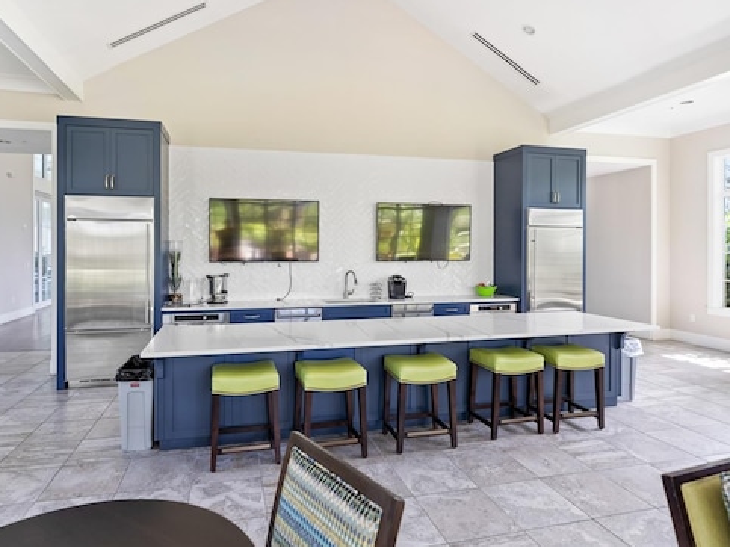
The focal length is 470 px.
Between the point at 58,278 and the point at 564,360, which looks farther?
the point at 58,278

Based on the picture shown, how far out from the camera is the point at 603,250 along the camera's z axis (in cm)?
812

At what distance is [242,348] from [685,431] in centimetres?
335

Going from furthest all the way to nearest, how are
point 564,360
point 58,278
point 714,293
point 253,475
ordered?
point 714,293 > point 58,278 > point 564,360 > point 253,475

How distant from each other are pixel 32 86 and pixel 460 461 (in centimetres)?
541

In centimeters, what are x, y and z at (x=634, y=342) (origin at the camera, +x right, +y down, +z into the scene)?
(225, 57, 405)

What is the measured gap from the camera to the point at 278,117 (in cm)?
546

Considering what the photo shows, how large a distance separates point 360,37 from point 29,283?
28.1 ft

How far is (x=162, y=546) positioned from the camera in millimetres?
1075

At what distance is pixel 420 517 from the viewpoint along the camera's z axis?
2427mm

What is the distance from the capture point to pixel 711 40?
4.32 metres

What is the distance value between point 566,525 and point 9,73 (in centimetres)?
601

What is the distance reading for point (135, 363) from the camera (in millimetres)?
3253

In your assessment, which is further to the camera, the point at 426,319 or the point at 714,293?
the point at 714,293

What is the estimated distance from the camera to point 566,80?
5689 millimetres

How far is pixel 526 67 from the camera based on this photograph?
18.8ft

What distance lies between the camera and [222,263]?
5.33m

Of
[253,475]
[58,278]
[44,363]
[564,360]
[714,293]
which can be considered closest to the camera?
[253,475]

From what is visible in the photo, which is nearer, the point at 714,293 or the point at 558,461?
the point at 558,461

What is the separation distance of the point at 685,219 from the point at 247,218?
6.21 metres

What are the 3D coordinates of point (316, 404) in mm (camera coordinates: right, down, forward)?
(-346, 916, 3305)

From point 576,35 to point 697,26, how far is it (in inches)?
41.5

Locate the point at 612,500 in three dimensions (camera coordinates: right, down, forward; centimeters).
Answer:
(134, 123, 265)
